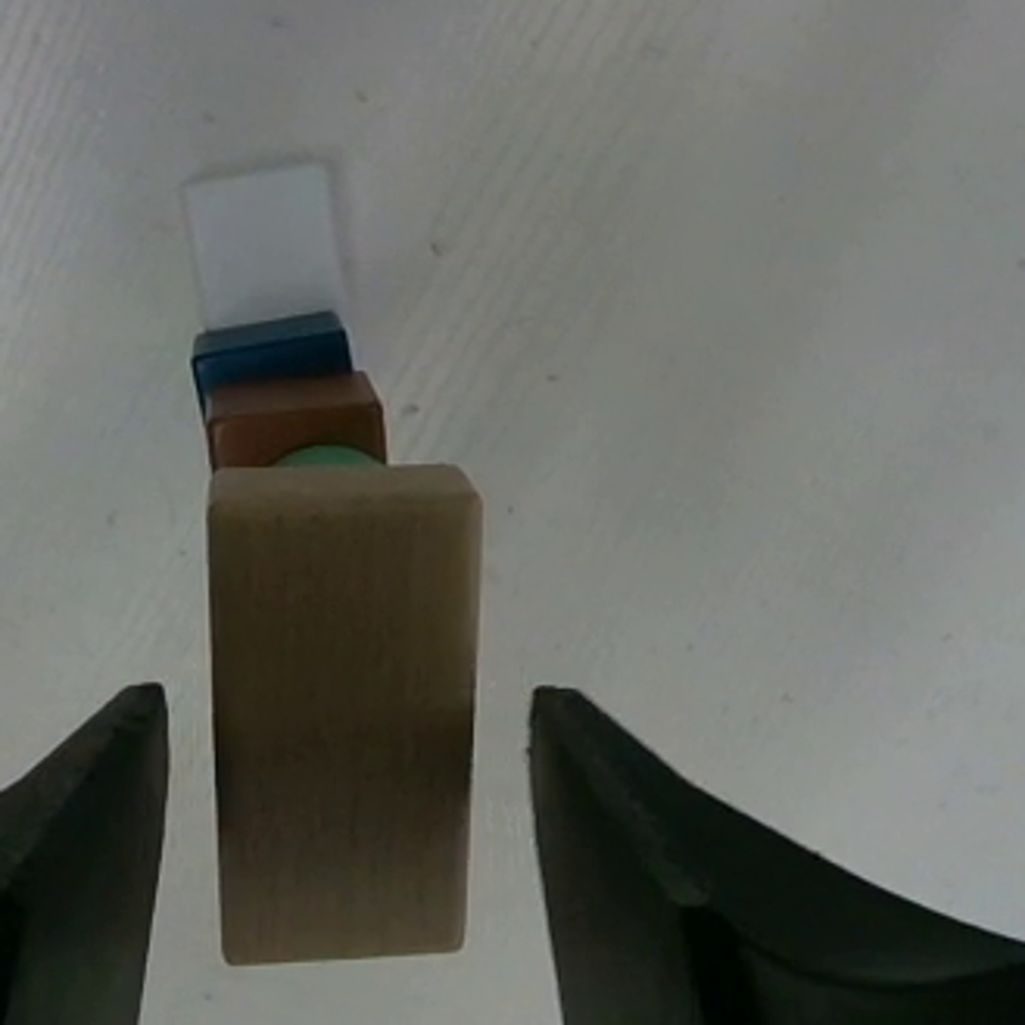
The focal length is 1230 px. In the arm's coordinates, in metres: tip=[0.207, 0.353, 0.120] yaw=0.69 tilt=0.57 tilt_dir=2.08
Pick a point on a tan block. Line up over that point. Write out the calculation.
Tan block: pixel (344, 609)
Where the gripper would land: (359, 681)
Gap right in the picture ≈ -0.004 m
Gap up in the picture ≈ 0.015 m
Picture right, in the arm's axes = (cos(yaw), sin(yaw)) = (cos(0.69), sin(0.69)) = (0.771, 0.637)
Picture up, in the arm's axes = (-sin(yaw), cos(yaw)) = (-0.637, 0.771)
Move = gap right * picture right + gap up * picture up = -0.004 * (0.771, 0.637) + 0.015 * (-0.637, 0.771) = (-0.013, 0.009) m
New position = tip + move = (0.207, 0.353) + (-0.013, 0.009) = (0.194, 0.362) m
Length of the move = sqrt((-0.013)^2 + 0.009^2) = 0.016 m
Lined up before the move (within 0.02 m)? 0.016 < 0.02, so yes
